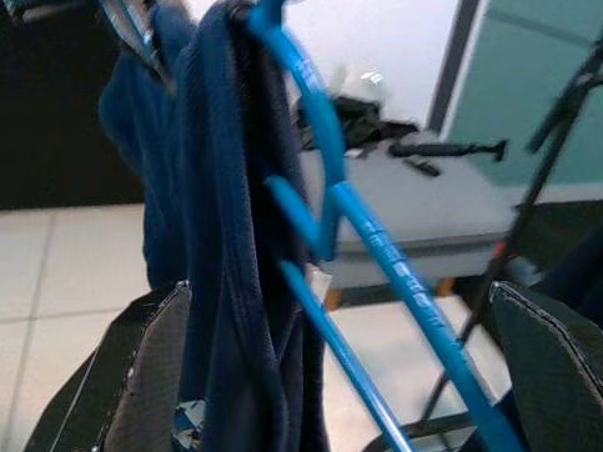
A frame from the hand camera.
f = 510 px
> From where this photo was taken, how far away is the spot at pixel 51,428? Use centimeters.
6.8 cm.
> From where this photo was taken, how far away is the spot at pixel 230,231? Use centimeters.
17.7 cm.
> From where this photo was taken, how far away is the spot at pixel 29,325? Use centimeters.
111.8 cm.
> From where this photo was taken, how far away is the spot at pixel 241,276? Use centimeters.
17.8 cm.
